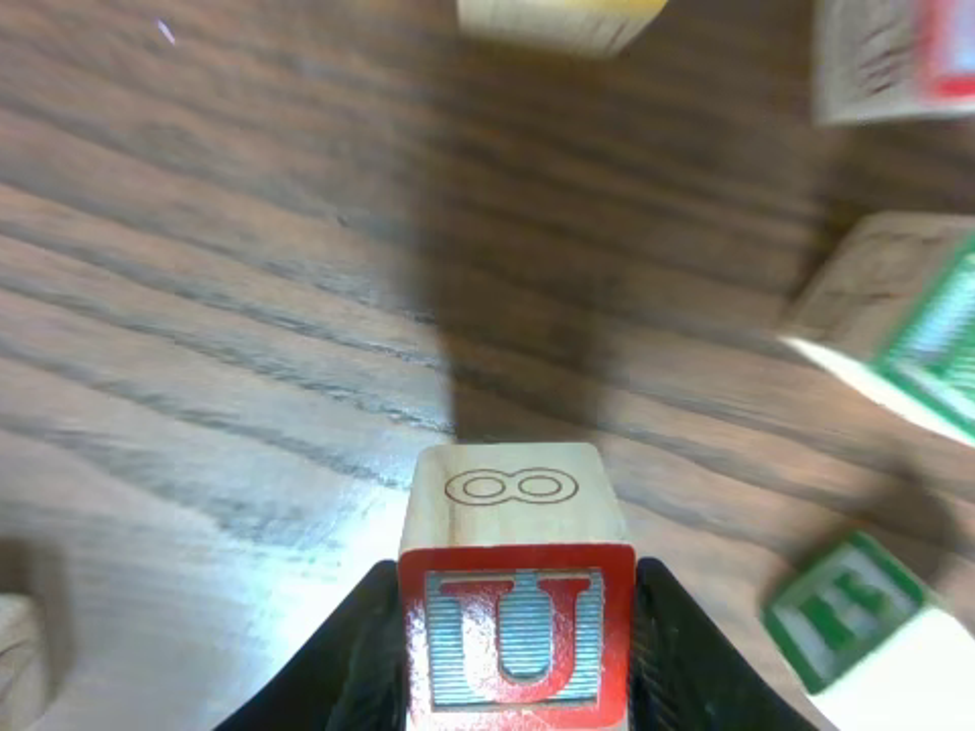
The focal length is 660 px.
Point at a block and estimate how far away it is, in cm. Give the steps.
Location: (514, 547)
Endpoints: (401, 587), (632, 587)
Size in pixels = 632 - 401 = 231 px
Physical size ≈ 2.8 cm
Distance = focal length · physical size / size in pixels = 660 · 2.8 / 231 = 8.0 cm
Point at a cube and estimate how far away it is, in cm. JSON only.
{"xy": [939, 317], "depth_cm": 10.1}
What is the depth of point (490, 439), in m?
0.14
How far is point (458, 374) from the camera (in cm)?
13.2
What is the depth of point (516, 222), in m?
0.12
